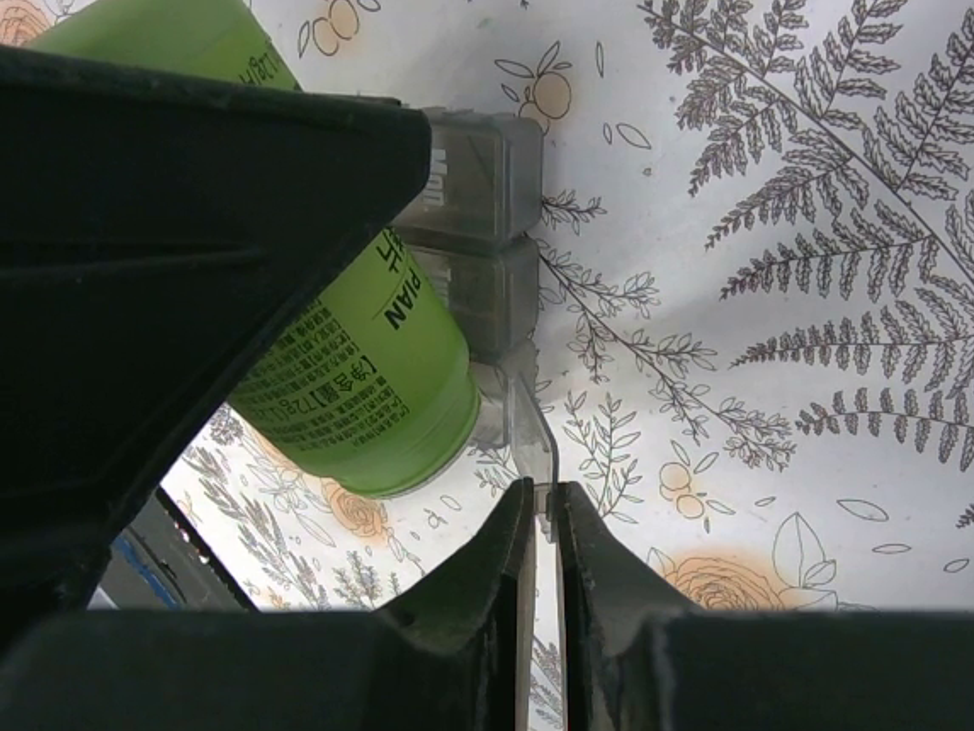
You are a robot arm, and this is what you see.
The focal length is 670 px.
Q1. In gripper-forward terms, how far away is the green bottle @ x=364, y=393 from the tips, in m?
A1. 0.006 metres

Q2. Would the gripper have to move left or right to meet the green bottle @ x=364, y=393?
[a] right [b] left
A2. b

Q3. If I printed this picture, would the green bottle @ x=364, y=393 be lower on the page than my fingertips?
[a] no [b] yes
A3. a

